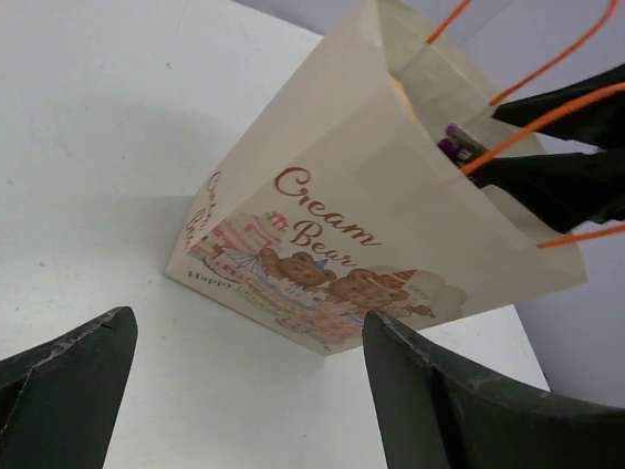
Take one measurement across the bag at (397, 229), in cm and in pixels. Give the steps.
Real span ≈ 24.1 cm
Endpoints: (260, 116), (493, 308)
Apparent span = √((493 - 260)² + (308 - 116)²) = 302 px
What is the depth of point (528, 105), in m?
0.316
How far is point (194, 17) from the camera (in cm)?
60.2
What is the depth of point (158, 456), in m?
0.358
